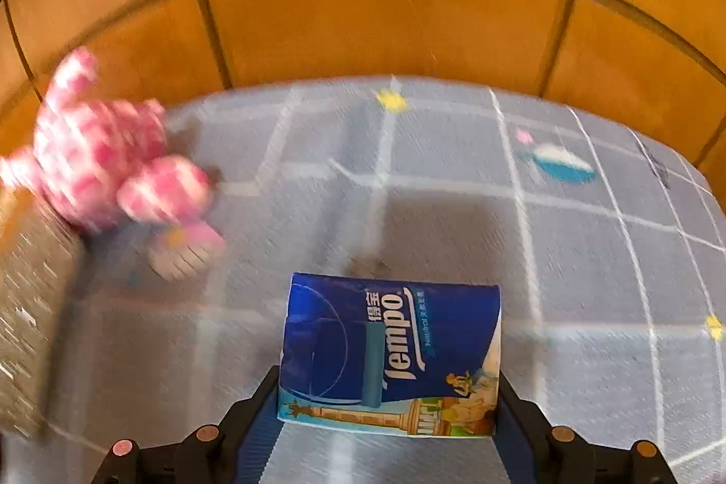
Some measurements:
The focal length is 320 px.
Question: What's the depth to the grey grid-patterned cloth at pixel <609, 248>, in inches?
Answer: Approx. 8.7 inches

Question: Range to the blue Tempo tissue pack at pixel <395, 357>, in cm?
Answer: Approx. 9.8 centimeters

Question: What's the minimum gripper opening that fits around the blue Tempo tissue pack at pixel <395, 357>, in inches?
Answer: Approx. 2.0 inches

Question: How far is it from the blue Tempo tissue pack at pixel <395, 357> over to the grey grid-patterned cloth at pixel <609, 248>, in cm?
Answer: Approx. 23.4 centimeters

